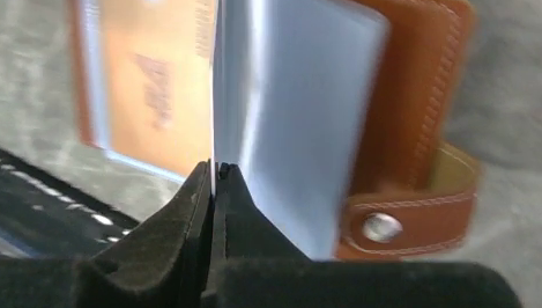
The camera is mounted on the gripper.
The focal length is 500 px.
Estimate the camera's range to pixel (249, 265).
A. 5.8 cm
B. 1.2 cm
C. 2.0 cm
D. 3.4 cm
D. 3.4 cm
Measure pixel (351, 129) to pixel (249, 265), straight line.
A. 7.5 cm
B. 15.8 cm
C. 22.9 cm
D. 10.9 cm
D. 10.9 cm
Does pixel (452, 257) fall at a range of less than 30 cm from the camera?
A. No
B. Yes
B. Yes
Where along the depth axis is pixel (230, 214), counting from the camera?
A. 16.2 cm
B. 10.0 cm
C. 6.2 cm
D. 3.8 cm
B. 10.0 cm
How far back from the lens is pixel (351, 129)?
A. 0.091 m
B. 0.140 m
B. 0.140 m
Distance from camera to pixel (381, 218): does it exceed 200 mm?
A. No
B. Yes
A. No
